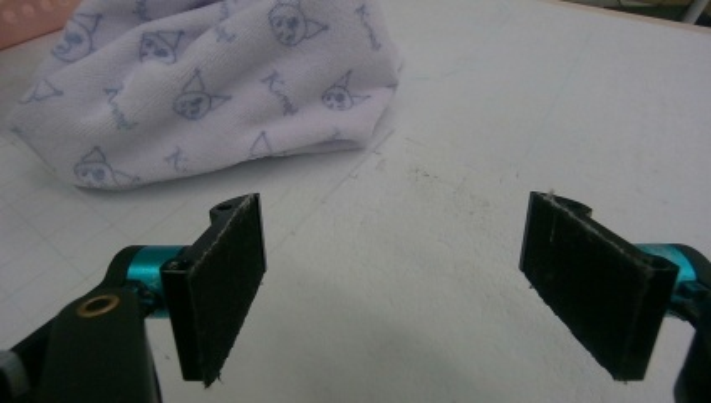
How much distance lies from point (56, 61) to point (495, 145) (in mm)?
235

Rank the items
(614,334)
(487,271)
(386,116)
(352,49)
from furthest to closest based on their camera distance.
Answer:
(386,116)
(352,49)
(487,271)
(614,334)

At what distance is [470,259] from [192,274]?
0.128 metres

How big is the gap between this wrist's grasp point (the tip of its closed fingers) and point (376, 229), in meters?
0.064

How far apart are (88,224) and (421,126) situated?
19.2cm

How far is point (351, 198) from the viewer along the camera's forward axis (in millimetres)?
190

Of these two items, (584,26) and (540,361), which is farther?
(584,26)

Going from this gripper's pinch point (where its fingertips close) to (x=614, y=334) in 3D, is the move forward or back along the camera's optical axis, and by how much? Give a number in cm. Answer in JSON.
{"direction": "back", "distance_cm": 4.4}

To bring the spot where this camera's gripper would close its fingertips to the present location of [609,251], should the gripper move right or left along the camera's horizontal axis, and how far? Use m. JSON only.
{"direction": "right", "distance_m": 0.040}

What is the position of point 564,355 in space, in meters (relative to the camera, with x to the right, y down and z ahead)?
(0.078, 0.058, 0.135)

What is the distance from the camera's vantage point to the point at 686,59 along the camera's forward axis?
0.278 meters

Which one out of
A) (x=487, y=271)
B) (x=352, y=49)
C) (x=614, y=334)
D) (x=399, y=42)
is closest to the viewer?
(x=614, y=334)

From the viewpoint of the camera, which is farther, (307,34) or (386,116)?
(386,116)

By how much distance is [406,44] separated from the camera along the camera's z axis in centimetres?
30.4

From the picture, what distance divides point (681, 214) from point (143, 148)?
0.270 m

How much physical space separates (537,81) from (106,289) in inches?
11.17

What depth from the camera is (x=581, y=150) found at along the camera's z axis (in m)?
0.211

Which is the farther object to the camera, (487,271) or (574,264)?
(487,271)

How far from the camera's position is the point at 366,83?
20.6cm

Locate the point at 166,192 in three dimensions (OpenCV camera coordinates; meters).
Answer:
(-0.102, -0.005, 0.196)

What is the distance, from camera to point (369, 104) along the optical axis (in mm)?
210

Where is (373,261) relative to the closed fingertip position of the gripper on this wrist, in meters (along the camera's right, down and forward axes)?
(-0.001, 0.020, 0.052)

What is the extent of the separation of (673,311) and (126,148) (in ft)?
0.693

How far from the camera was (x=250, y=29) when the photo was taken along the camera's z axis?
0.168 m

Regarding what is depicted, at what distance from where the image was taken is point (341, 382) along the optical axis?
0.429 ft

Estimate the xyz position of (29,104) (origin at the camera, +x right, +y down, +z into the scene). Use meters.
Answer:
(-0.152, -0.045, 0.169)

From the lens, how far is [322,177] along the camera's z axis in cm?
20.1
